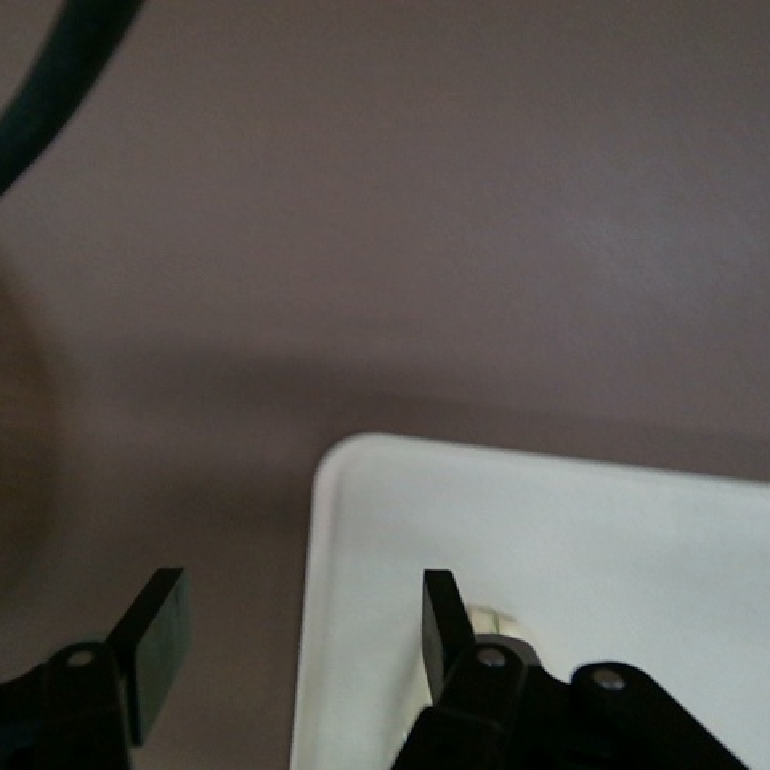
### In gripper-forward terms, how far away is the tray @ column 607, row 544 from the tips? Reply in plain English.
14.8 cm more.

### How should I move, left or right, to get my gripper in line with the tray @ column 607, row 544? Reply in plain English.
Right, as far as I can tell.

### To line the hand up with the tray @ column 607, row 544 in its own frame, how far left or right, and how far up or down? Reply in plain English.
Move 14.3 cm right and 5.1 cm down.

